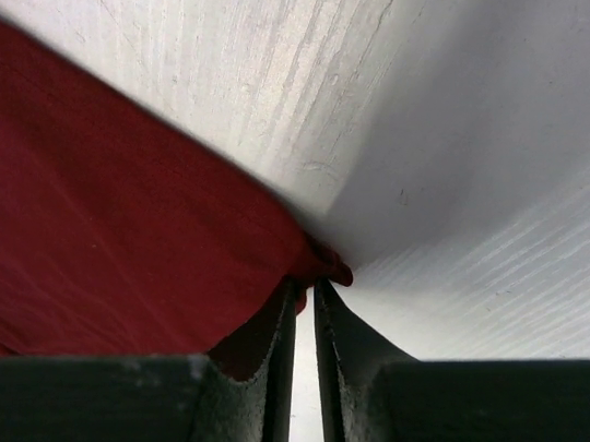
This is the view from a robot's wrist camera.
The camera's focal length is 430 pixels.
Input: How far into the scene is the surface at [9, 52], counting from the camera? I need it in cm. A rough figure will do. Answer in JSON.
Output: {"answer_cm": 11}
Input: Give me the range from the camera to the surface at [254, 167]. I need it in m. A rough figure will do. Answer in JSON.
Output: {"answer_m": 0.12}
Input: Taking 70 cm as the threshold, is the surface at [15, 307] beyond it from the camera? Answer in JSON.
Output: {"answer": false}
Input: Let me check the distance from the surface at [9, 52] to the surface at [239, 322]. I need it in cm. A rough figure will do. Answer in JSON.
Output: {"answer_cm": 12}
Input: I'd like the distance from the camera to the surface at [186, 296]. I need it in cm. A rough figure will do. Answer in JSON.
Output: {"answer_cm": 18}
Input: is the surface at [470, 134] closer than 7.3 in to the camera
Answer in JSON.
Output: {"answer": true}
